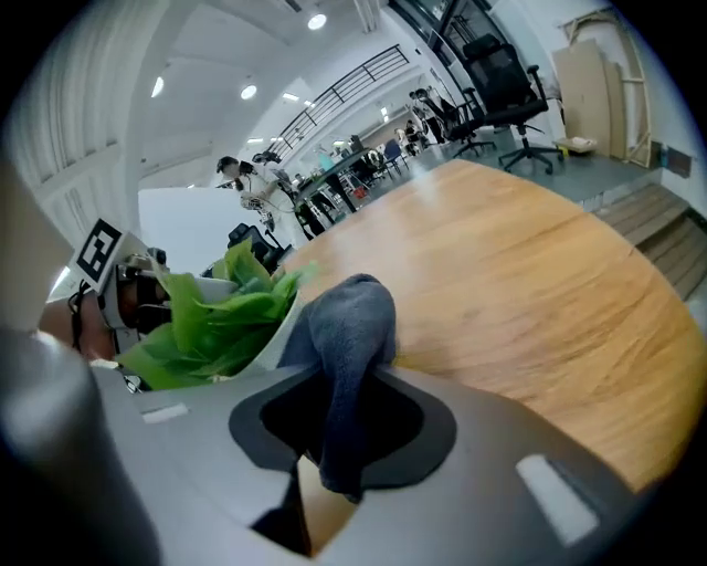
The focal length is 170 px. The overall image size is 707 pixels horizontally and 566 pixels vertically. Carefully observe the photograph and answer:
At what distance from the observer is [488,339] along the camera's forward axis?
10.6 centimetres

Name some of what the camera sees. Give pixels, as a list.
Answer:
- grey cloth [351,322]
- white flower pot [267,333]

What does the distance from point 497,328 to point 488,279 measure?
0.194 ft

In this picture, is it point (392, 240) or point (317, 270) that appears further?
point (317, 270)

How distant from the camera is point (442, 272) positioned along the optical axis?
19.2cm

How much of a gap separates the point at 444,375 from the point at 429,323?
0.180 feet

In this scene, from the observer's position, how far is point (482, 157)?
5.054 feet

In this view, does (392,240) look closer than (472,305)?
No

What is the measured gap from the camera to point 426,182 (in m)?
0.484

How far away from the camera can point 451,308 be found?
15.0 centimetres

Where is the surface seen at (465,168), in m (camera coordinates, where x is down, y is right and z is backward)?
(-0.330, 0.341, -0.384)

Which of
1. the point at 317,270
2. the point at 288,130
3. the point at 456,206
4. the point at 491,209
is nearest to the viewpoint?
the point at 491,209

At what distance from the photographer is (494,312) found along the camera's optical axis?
0.118 m

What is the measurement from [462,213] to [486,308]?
204 millimetres

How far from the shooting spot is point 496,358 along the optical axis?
3.64 inches

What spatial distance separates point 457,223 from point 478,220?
0.114ft

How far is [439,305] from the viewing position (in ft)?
0.531

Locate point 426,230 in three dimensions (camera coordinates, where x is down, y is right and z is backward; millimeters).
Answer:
(-90, 140, -285)
